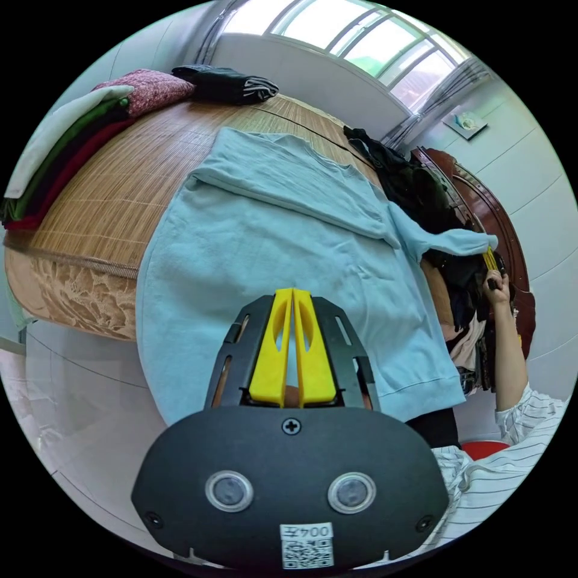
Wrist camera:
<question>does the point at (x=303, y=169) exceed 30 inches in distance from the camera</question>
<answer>Nope</answer>
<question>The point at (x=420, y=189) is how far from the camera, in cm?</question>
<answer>The point at (x=420, y=189) sits about 72.2 centimeters away.</answer>
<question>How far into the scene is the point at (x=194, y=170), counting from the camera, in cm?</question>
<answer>Roughly 24.8 centimeters.</answer>
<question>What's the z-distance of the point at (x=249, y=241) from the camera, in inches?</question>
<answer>11.2 inches or so.</answer>
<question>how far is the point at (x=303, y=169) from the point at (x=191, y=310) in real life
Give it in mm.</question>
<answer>Looks like 497 millimeters.</answer>
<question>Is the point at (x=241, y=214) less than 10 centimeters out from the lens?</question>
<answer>Nope</answer>
